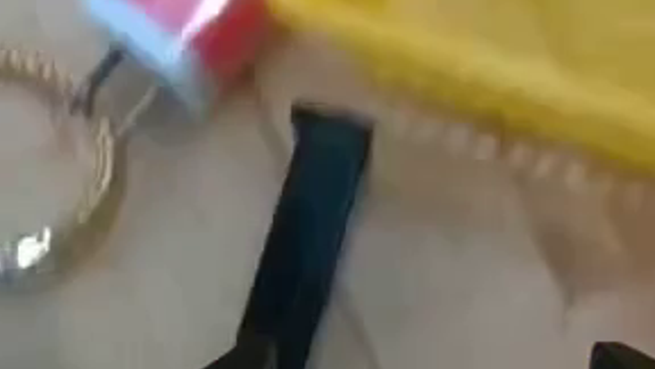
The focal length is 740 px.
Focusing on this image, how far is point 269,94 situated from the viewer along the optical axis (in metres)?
0.172

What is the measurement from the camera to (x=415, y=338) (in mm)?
160

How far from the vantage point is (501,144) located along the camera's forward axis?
0.168 metres

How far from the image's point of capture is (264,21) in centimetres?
15.7

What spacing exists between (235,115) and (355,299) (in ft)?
0.164

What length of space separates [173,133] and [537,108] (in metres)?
0.081

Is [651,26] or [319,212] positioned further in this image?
[651,26]

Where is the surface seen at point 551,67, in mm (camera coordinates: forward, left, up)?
(167, -51, 26)

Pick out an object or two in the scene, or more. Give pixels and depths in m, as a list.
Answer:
- black bar [310,240]: 0.138 m

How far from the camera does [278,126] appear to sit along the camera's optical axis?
170mm

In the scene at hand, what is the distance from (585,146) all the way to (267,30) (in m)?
0.074

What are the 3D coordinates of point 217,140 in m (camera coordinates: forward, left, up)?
(0.170, 0.025, 0.010)

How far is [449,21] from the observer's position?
17.0 centimetres

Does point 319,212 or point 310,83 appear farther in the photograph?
point 310,83

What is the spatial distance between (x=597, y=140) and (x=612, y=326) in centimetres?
4.2

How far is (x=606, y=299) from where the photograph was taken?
160 mm

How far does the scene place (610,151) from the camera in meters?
0.157
